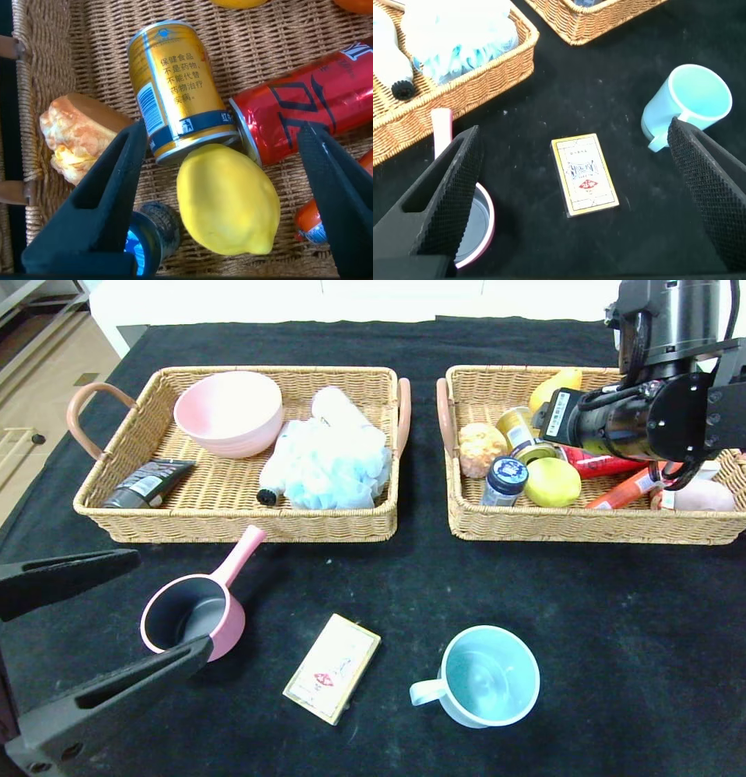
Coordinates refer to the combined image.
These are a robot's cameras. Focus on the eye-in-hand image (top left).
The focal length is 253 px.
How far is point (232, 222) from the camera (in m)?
0.141
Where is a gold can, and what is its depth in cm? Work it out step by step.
Pixel: (177, 85)
Edge pixels: (139, 103), (212, 80)
Size in the image = √((212 - 139)² + (103 - 80)²) = 77 px
Real size ≈ 5.7 cm
Depth = focal length · real size / size in the image = 253 · 5.7 / 77 = 18.7 cm
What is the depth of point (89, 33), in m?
0.259
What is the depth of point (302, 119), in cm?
17.2
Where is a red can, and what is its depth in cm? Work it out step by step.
Pixel: (336, 85)
Edge pixels: (334, 52), (365, 122)
Size in the image = √((365 - 334)² + (122 - 52)²) = 77 px
Real size ≈ 5.4 cm
Depth = focal length · real size / size in the image = 253 · 5.4 / 77 = 17.7 cm
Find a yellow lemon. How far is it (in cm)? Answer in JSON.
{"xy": [228, 198], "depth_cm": 14.4}
